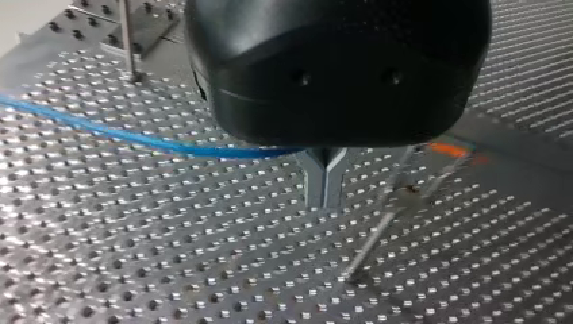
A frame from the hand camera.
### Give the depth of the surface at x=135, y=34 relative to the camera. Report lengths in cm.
49.2 centimeters

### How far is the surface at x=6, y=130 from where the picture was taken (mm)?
377 millimeters

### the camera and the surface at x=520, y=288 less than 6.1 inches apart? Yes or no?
No

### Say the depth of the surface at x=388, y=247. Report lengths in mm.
378 millimeters

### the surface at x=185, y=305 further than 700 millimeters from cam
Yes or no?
No

